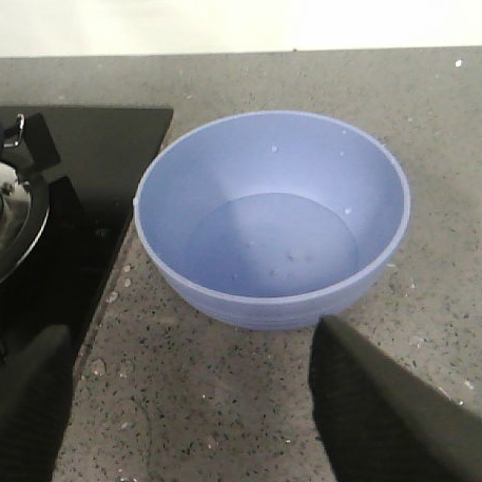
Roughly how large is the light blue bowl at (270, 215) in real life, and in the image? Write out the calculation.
Real size: about 13.9 cm
Edges: (135, 219), (407, 219)
Size in the image = 407 - 135 = 272 px
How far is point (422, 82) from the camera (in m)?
0.45
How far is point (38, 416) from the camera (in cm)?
9.0
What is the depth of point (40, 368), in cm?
9.1
